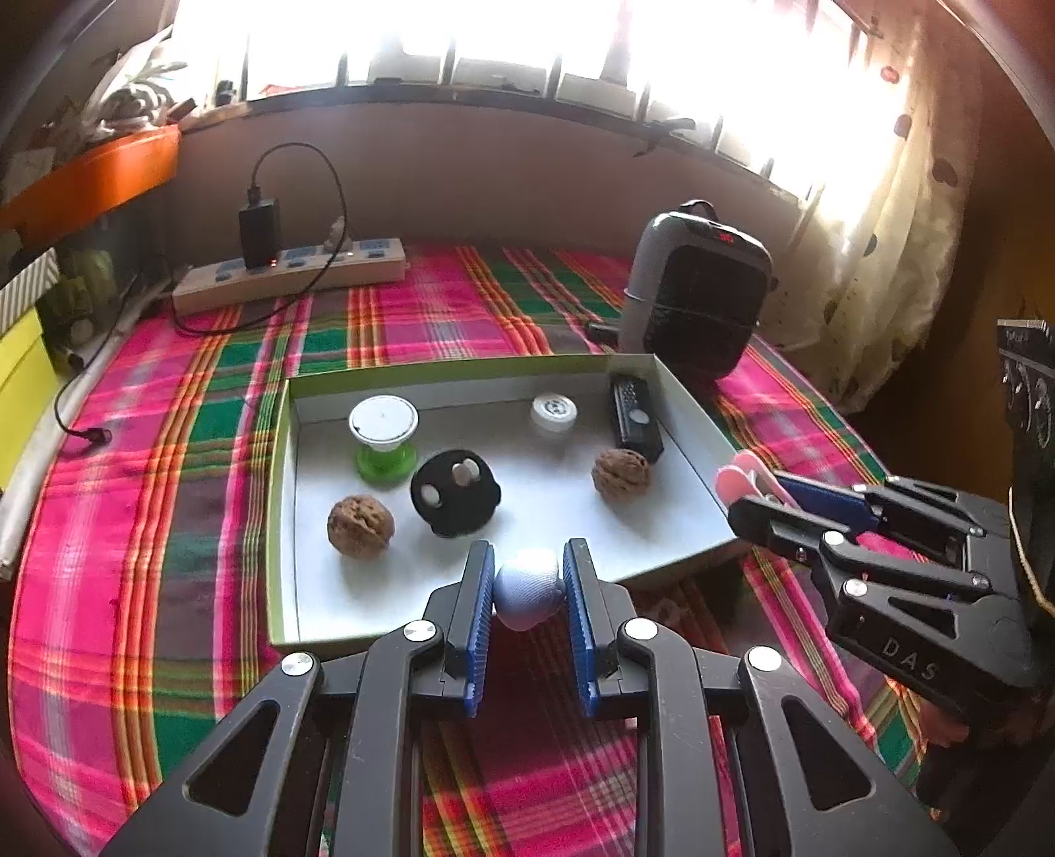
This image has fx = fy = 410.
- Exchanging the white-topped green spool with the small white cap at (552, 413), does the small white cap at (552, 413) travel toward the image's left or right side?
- left
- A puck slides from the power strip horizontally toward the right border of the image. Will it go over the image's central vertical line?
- yes
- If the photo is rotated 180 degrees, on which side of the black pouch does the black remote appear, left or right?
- left
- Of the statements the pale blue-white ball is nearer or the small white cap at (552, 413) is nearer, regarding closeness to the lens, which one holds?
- the pale blue-white ball is nearer
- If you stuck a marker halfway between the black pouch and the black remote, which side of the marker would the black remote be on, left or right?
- right
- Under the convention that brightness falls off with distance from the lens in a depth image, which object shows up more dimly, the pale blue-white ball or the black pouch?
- the black pouch
